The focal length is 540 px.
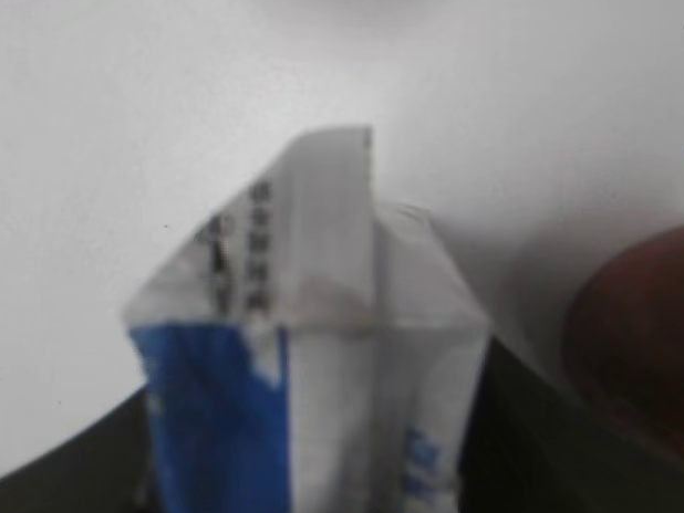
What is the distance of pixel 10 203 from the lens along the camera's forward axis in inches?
5.31

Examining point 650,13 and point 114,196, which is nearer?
point 650,13

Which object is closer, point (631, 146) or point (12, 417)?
point (631, 146)

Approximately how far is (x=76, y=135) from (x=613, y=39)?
121 millimetres

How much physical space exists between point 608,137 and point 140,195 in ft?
0.350

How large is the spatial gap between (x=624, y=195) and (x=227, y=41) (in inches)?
3.66

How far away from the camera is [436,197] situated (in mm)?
124

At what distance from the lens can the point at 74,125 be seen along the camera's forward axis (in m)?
0.128

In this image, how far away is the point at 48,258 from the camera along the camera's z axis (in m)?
0.137

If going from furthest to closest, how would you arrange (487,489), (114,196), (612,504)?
1. (114,196)
2. (487,489)
3. (612,504)

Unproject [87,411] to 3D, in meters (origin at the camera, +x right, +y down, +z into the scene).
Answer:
(-0.067, 0.041, 0.147)

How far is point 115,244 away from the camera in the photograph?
0.134m

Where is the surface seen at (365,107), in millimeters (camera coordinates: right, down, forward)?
(5, -34, 122)

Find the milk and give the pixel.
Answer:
(312, 358)

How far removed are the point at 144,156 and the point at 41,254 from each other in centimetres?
3.7

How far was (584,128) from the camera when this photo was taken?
115 millimetres

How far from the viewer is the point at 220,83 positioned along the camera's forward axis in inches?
4.82

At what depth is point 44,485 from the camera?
0.204 ft
